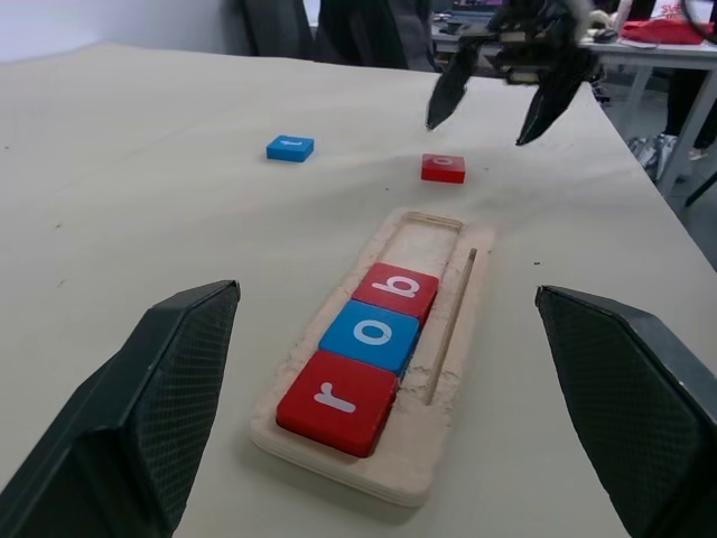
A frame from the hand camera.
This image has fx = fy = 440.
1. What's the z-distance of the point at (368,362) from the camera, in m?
0.165m
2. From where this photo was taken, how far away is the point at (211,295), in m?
0.084m
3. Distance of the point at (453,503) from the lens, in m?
0.139m
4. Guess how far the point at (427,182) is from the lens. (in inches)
13.7in
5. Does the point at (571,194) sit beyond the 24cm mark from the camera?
Yes
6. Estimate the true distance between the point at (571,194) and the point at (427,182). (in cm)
11.1cm
